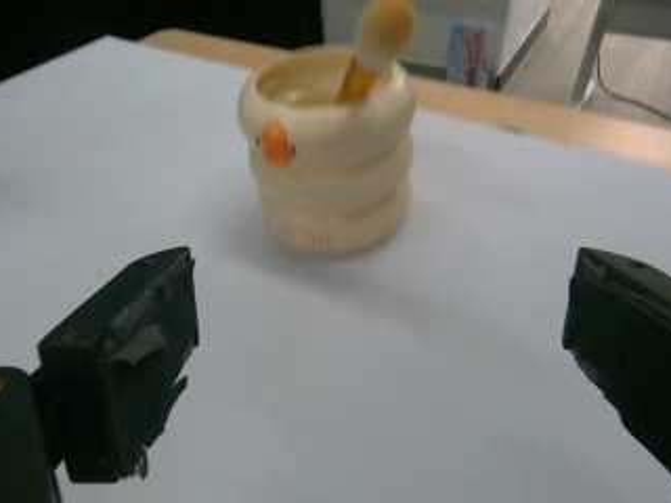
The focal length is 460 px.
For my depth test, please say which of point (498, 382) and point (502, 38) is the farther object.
point (502, 38)
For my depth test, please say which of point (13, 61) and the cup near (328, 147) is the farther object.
point (13, 61)
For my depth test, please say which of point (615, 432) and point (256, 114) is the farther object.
point (256, 114)
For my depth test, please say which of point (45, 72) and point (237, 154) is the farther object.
point (45, 72)
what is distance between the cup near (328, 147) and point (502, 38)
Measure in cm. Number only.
157.6
